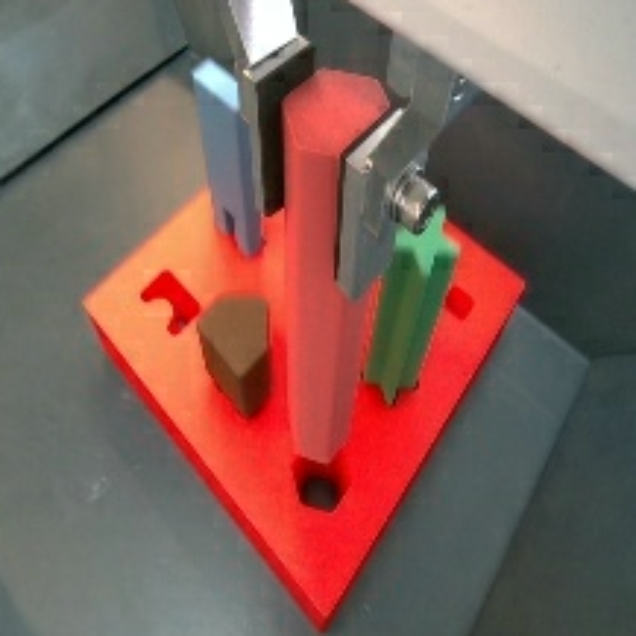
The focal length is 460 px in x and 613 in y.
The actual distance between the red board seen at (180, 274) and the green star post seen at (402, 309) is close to 17 centimeters.
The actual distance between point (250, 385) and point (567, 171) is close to 26 centimeters.
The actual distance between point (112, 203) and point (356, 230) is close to 37 centimeters.
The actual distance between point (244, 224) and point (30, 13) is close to 32 centimeters.
